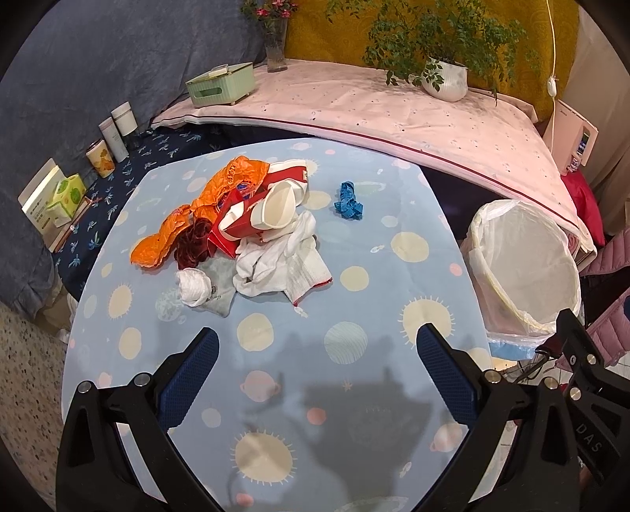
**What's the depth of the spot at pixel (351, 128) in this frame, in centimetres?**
44.4 centimeters

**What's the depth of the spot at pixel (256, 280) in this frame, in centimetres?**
24.2 centimeters

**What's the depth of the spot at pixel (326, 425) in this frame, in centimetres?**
19.7 centimeters

